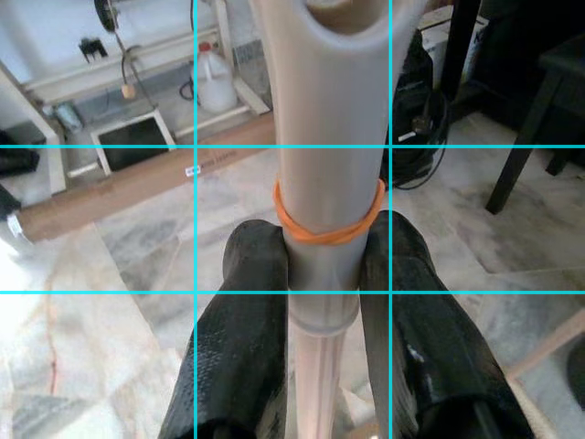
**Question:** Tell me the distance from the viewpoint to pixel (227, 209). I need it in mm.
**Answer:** 1146 mm.

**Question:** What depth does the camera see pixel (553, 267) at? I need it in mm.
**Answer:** 923 mm.

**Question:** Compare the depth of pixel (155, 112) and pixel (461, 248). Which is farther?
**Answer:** Pixel (155, 112).

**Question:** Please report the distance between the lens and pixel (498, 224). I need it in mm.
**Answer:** 1013 mm.

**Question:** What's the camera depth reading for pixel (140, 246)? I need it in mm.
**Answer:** 1089 mm.

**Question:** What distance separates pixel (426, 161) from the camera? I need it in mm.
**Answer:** 1038 mm.

